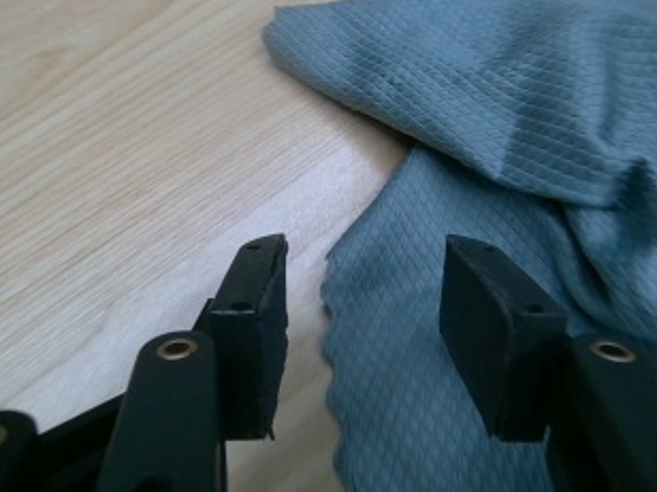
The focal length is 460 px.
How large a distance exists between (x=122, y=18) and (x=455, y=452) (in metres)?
0.174

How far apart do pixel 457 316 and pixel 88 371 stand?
9.0 centimetres

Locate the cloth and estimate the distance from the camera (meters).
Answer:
[527,128], 0.126 meters

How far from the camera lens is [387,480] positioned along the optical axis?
0.104 metres

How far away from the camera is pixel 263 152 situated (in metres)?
0.142

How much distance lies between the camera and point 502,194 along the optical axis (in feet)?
0.393

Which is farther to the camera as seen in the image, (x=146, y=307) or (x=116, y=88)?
(x=116, y=88)

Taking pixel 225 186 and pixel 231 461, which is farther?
pixel 225 186

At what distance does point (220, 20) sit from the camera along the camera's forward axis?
16.5 cm

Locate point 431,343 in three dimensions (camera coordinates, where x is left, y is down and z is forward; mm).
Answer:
(-25, 24, 112)

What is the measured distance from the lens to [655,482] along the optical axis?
0.151 feet

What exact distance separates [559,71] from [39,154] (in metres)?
0.153

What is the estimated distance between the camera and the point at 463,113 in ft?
0.426

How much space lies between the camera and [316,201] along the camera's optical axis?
136 millimetres

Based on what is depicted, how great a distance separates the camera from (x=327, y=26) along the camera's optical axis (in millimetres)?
149

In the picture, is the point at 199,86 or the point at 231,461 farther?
the point at 199,86

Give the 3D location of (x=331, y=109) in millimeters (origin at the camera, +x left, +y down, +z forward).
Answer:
(-1, -44, 150)

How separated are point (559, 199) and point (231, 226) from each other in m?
0.086
